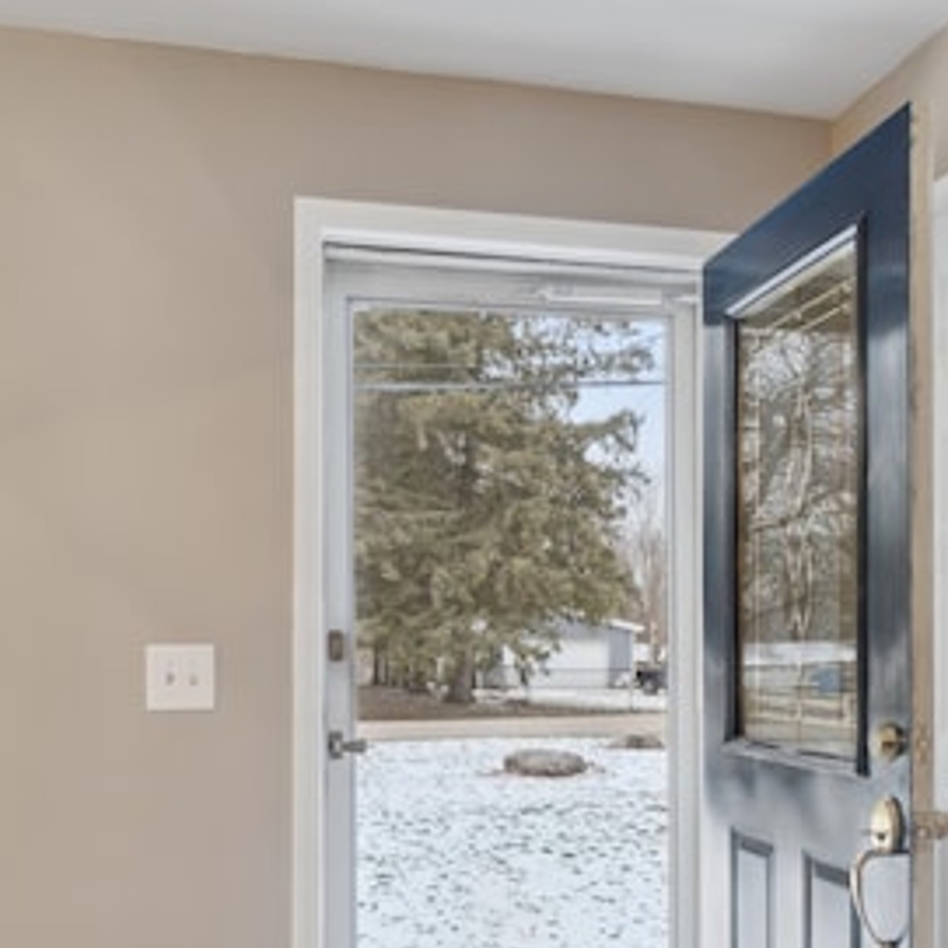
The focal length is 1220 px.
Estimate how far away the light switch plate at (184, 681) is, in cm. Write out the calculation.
Edge pixels: (144, 677), (216, 677)
Physical size ≈ 15.6 cm
Size in pixels = 216 − 144 = 72 px
Distance = focal length × physical size / size in pixels = 1220 × 15.6 / 72 = 264.3 cm
